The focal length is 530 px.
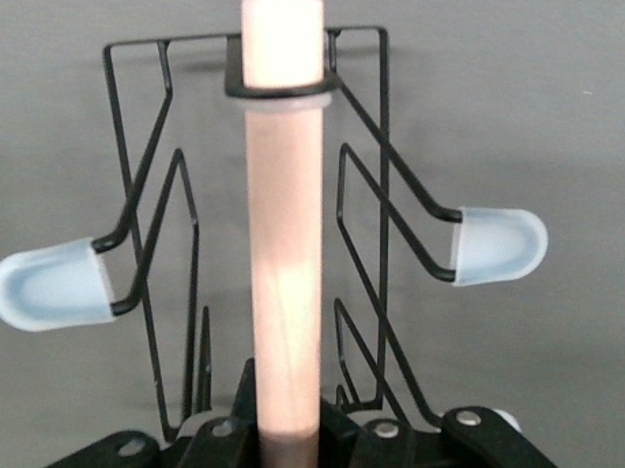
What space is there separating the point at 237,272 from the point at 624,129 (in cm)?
25.7

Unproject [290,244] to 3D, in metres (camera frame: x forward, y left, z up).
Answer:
(0.098, 0.004, -0.002)

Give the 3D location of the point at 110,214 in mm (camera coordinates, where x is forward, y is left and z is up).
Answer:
(323, 124, 12)

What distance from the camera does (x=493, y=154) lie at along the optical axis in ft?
1.058

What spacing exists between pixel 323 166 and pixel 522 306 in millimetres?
166

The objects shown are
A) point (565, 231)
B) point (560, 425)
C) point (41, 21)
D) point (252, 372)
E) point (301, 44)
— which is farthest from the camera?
point (560, 425)

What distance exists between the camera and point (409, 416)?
1.252 ft

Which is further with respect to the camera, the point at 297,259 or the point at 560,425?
the point at 560,425

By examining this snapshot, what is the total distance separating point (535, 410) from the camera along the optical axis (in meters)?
0.384

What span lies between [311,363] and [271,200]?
38 mm

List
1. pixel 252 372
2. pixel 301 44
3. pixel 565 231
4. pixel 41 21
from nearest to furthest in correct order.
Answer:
pixel 301 44 → pixel 252 372 → pixel 41 21 → pixel 565 231

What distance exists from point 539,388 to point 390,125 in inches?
8.62

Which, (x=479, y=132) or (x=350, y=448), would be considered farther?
(x=479, y=132)

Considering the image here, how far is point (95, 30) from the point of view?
0.288m

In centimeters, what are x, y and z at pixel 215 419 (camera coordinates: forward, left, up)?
(12.5, 2.3, -4.4)

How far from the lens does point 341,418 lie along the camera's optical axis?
0.406ft

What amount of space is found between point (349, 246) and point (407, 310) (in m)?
0.061

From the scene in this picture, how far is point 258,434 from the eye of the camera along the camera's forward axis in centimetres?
13.1

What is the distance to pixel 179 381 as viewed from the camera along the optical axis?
364 millimetres

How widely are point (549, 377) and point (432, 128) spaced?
20.0 cm

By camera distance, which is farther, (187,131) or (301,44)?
(187,131)

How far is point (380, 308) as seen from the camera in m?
0.353

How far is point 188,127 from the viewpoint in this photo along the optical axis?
12.13 inches
